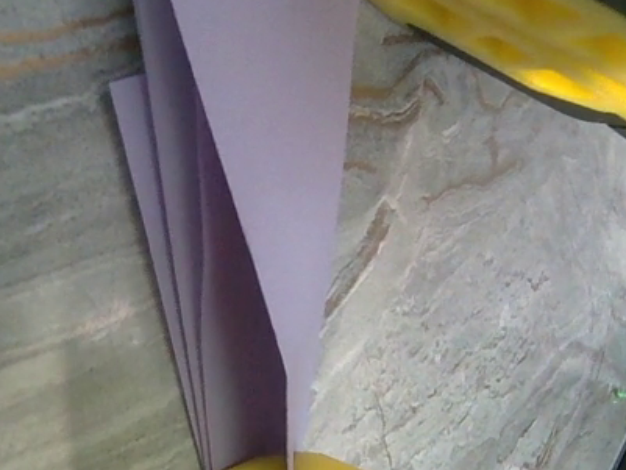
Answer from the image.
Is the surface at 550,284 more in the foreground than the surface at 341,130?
no
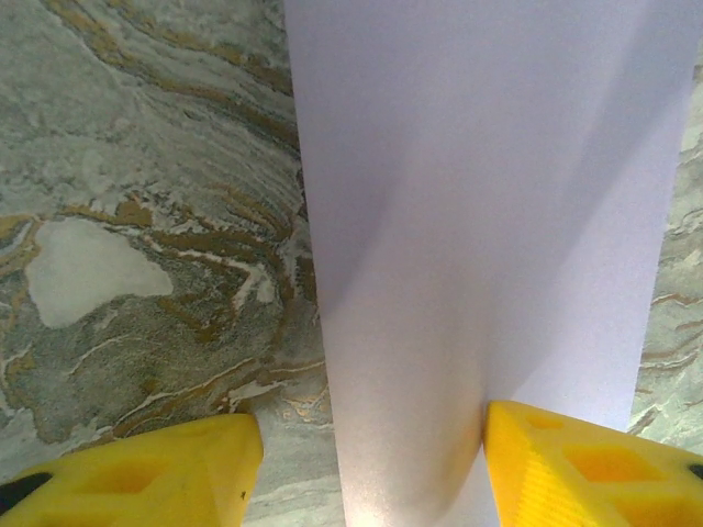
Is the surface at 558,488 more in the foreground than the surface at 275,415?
yes
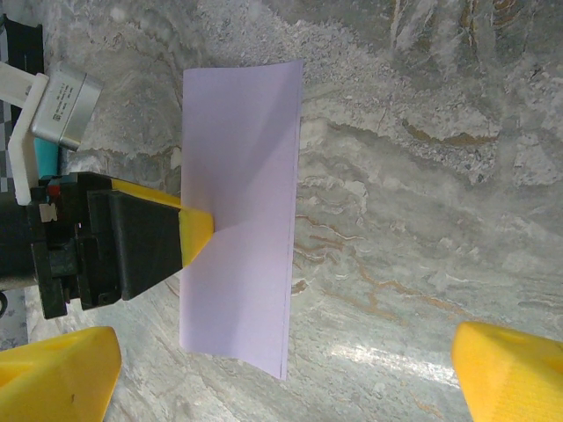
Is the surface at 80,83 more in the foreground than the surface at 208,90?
yes
